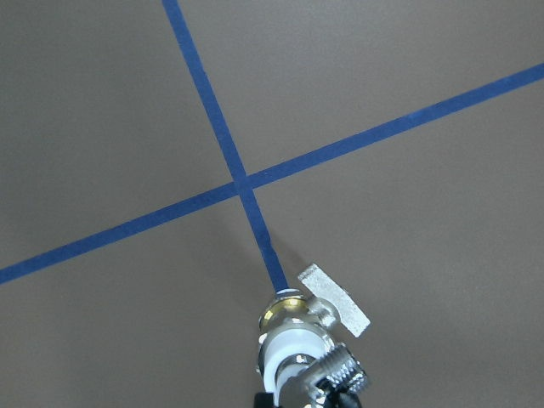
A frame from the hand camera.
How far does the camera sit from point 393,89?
26.6 cm
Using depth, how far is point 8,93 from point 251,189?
18.3 cm
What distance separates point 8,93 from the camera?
27.3 cm
